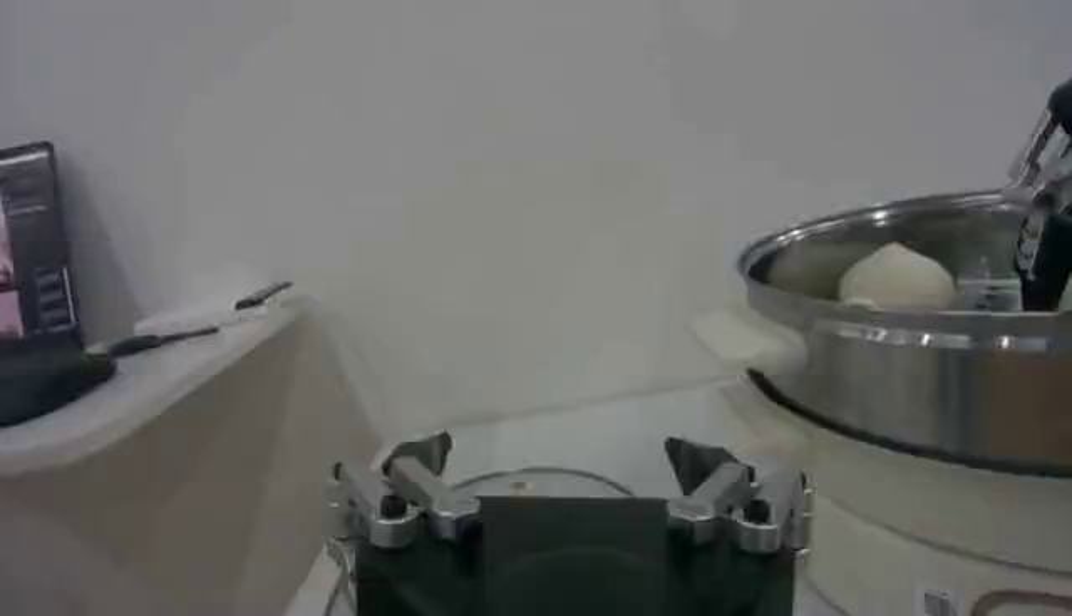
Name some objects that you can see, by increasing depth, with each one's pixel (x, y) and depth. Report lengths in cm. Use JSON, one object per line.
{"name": "metal steamer pot", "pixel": [992, 390], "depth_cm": 23.2}
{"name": "white steamed bun", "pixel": [895, 275], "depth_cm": 40.5}
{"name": "round plate", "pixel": [528, 481], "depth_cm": 58.0}

